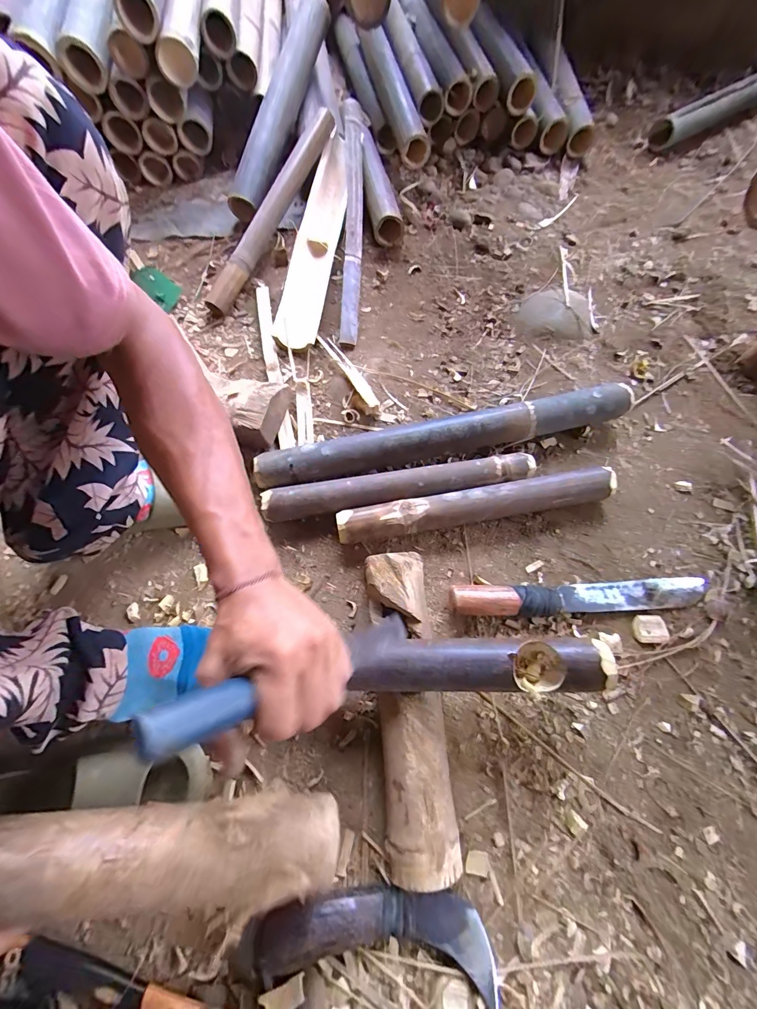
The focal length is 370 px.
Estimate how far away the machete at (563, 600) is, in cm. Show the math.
Edges: (450, 604), (705, 593)
True size: about 32.6 cm
Size in the image = sqrt((705 - 450)^2 + (604 - 593)^2) = 255 px
Depth = focal length * true size / size in the image = 370 * 32.6 / 255 = 47.3 cm
